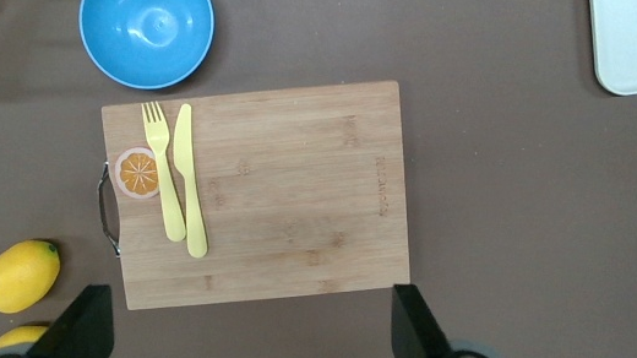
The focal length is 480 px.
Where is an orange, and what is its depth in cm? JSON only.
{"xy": [136, 168], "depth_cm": 52.5}
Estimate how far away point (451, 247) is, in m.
0.555
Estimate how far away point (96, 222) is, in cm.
54.5
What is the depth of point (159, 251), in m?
0.538
